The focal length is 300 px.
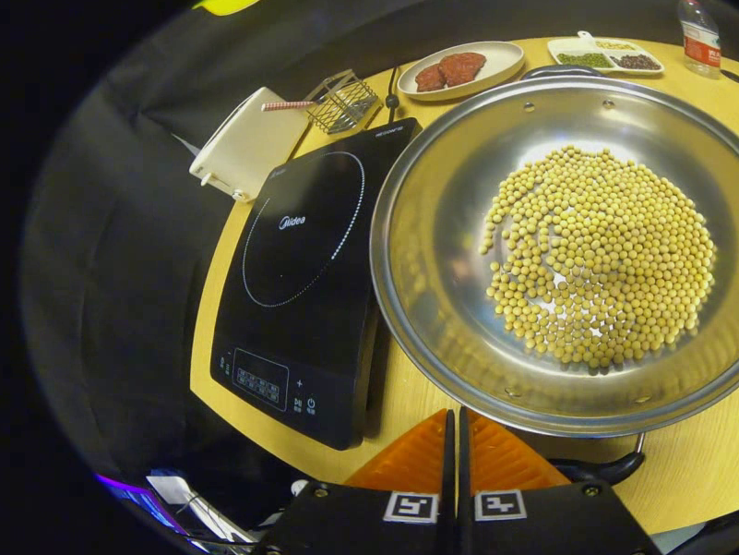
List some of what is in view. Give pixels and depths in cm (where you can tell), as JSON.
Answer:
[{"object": "black induction cooktop", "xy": [305, 273], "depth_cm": 26.9}, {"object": "white toaster", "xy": [246, 144], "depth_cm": 42.9}, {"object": "wire basket", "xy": [342, 98]}, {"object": "divided dish", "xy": [605, 56]}, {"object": "wide steel pot", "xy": [435, 227], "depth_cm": 20.7}, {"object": "bottle", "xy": [697, 33]}]

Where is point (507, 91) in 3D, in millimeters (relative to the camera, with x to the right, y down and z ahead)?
(93, -168, 169)

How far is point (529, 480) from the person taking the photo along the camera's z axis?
6.5 cm

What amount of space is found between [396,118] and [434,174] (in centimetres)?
26.5

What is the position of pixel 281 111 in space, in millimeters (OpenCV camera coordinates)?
(-197, -356, 474)

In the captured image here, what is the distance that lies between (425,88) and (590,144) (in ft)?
0.979

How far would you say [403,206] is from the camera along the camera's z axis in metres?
0.202

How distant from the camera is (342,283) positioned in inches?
9.30

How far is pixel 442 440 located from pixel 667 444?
16.0 centimetres

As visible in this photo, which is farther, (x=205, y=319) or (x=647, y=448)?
(x=205, y=319)

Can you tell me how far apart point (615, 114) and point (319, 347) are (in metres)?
0.317

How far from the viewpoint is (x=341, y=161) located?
30.8 cm

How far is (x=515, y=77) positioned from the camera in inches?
11.06

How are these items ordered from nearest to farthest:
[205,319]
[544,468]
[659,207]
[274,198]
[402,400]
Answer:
1. [544,468]
2. [659,207]
3. [402,400]
4. [274,198]
5. [205,319]

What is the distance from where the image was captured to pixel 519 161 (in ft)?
0.656

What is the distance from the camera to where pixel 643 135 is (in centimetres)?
12.5

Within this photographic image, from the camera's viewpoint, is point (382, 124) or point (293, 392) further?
point (382, 124)

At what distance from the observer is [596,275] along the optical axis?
0.476ft
